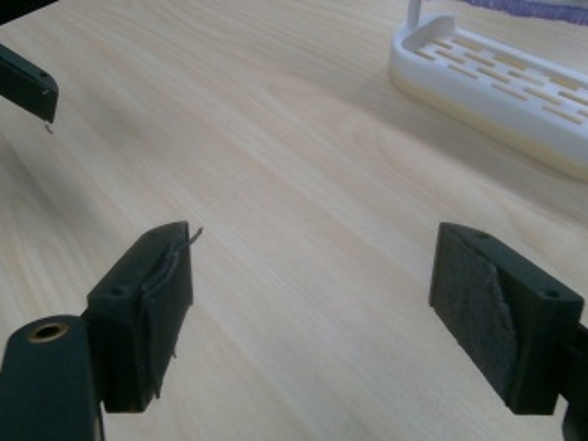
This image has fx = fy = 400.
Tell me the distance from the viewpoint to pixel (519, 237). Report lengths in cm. about 20.0cm
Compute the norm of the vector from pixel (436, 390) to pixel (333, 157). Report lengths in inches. about 5.4in
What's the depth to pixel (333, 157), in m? about 0.241m
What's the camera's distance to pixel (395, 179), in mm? about 227mm
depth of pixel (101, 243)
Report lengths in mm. about 215mm
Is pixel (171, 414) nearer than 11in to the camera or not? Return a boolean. true
